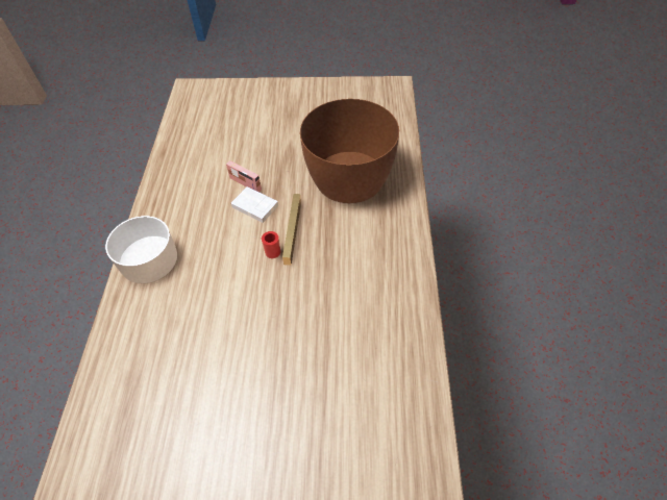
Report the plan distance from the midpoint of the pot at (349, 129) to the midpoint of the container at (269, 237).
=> About 23cm
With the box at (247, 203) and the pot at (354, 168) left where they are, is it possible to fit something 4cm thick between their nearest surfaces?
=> Yes
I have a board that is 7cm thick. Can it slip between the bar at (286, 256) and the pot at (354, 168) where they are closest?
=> No
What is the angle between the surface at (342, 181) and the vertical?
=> About 6 deg
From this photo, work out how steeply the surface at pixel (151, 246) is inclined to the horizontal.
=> About 0 deg
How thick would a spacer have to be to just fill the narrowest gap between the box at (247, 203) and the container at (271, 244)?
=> About 6cm
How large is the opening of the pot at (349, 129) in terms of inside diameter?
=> About 18cm
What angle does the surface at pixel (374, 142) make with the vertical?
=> About 14 deg
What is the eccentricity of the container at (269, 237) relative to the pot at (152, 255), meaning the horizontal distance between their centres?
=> About 23cm
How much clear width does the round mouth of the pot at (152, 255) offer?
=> About 10cm
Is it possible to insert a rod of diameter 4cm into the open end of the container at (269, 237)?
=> No
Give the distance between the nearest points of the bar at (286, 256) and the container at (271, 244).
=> About 1cm
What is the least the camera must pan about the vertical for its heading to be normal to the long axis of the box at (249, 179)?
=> About 35 deg
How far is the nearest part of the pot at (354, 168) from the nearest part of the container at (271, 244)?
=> About 13cm
